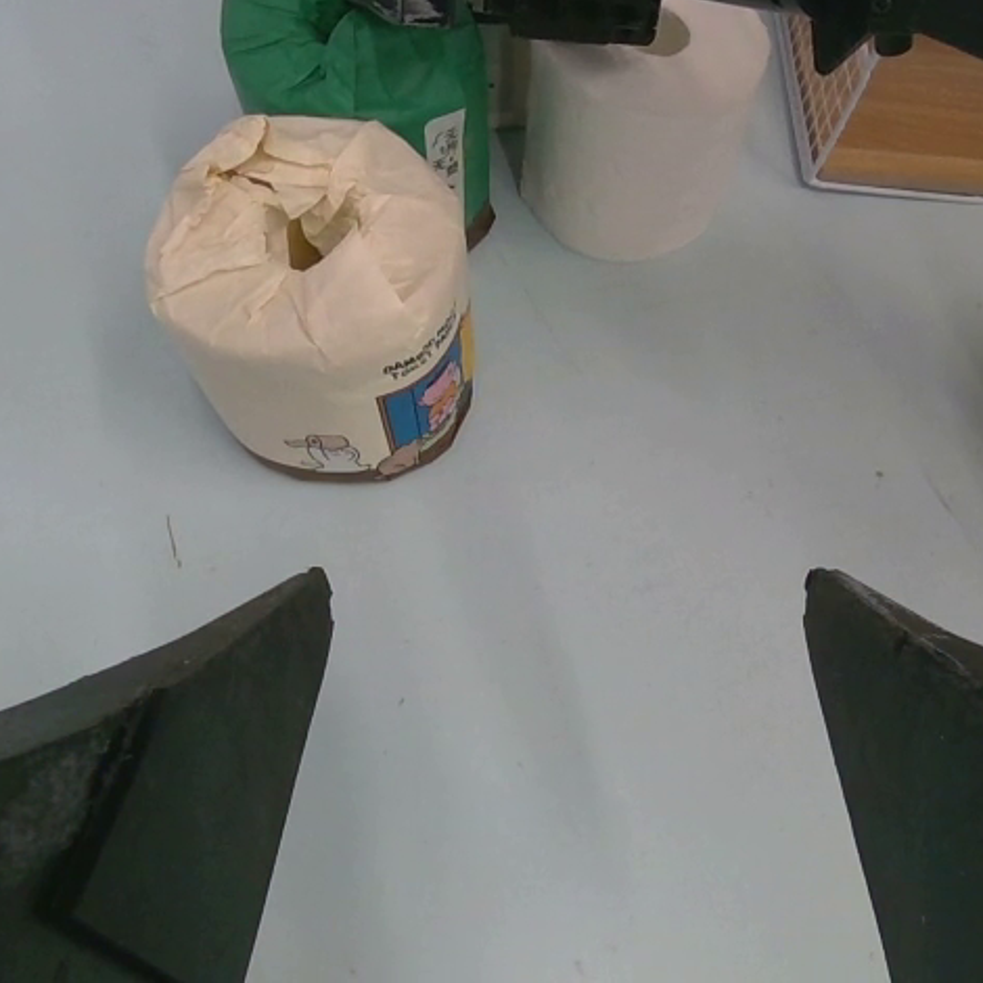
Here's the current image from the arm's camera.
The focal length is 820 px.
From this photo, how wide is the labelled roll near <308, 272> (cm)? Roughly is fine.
The labelled roll near <308, 272>: about 11cm.

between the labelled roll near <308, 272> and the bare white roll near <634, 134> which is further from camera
The bare white roll, I'd say.

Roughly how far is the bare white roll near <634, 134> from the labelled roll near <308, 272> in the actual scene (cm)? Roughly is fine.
Looks like 17cm.

